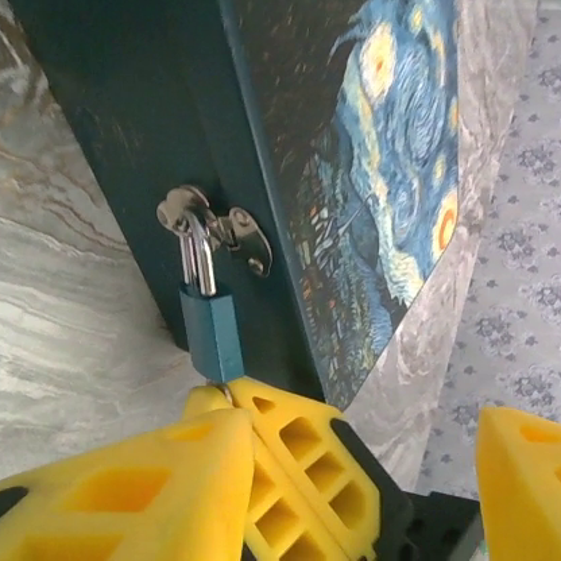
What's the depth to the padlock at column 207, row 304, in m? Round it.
0.14 m

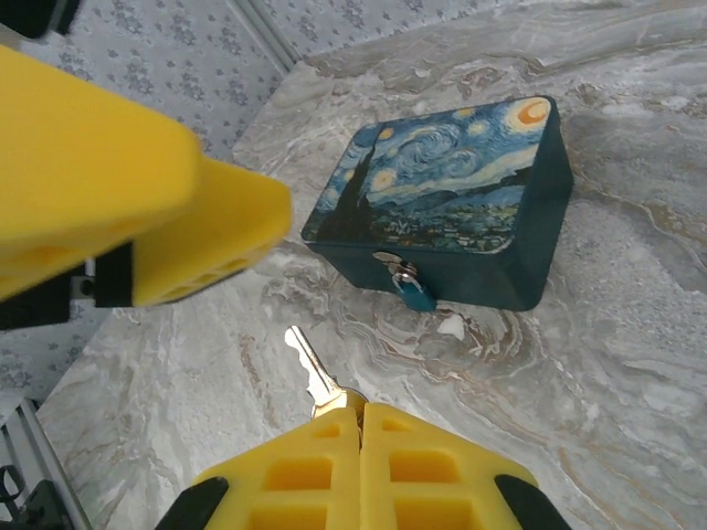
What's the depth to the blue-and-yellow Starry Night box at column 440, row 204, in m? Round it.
0.28 m

